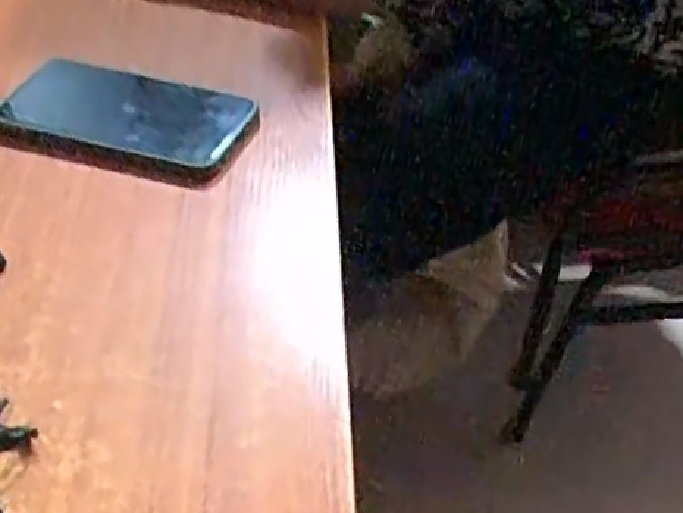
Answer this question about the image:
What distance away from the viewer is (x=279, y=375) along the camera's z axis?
406 mm

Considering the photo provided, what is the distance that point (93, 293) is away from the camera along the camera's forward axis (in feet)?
1.470

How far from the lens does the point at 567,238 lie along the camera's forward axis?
2.840 feet

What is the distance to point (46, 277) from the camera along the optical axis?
460 mm

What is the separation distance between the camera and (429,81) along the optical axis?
76.2 cm

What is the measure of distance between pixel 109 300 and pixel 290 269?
0.096m

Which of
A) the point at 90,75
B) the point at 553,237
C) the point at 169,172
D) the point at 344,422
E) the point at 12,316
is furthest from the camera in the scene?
the point at 553,237

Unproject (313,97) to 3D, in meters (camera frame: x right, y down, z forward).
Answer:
(-0.019, -0.107, 0.563)

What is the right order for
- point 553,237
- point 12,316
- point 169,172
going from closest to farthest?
point 12,316
point 169,172
point 553,237

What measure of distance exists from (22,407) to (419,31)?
1.442ft

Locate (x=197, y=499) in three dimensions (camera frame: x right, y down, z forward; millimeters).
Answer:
(-62, 104, 359)

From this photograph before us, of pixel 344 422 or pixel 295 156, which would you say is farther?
pixel 295 156

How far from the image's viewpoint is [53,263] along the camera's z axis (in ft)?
1.527

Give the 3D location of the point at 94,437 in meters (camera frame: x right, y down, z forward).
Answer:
(-0.113, 0.082, 0.383)

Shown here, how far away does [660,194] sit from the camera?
805 mm

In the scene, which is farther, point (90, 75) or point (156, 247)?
point (90, 75)

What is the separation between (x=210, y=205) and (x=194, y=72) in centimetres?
18.0

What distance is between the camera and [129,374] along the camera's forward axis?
1.345 ft

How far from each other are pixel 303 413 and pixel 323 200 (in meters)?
0.141

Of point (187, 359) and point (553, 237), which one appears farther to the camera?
point (553, 237)

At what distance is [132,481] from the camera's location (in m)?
0.366

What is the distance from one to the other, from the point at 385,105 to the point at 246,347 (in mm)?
438

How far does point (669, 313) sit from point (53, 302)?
713 millimetres
